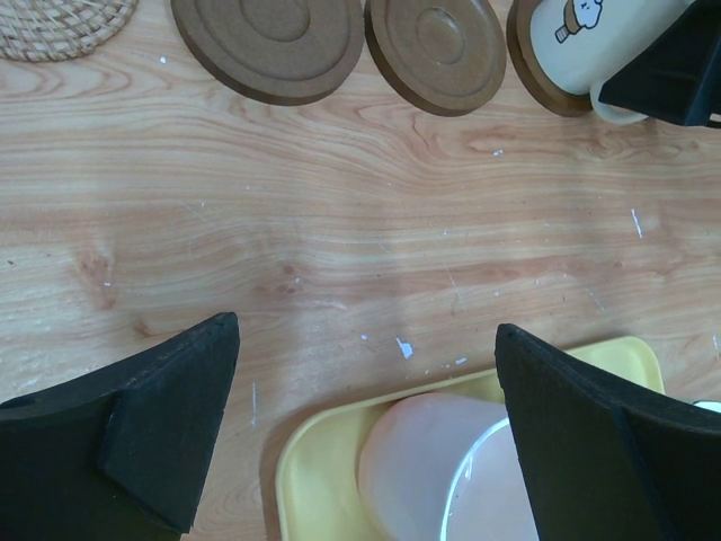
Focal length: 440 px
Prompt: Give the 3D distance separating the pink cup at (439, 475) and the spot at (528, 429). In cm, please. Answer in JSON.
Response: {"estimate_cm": 7.0}

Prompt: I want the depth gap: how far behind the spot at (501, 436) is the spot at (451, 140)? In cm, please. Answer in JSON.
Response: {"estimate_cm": 7.0}

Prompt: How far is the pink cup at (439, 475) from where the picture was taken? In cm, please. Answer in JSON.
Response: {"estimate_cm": 17.4}

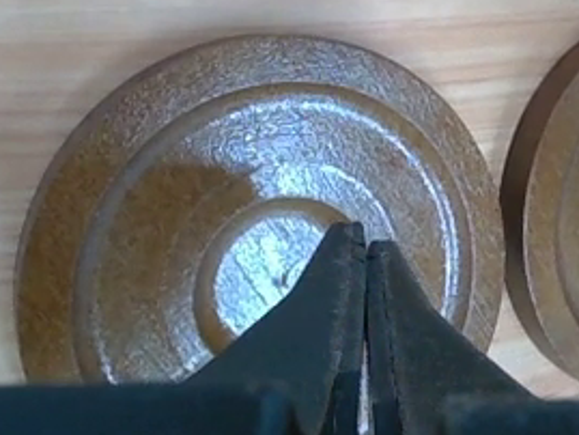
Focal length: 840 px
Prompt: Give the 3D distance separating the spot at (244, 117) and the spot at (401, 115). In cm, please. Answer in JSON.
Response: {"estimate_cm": 3.6}

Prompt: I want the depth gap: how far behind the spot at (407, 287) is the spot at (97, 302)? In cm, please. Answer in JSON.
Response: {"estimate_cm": 5.8}

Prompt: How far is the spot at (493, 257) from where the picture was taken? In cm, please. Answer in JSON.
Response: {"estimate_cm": 20.1}

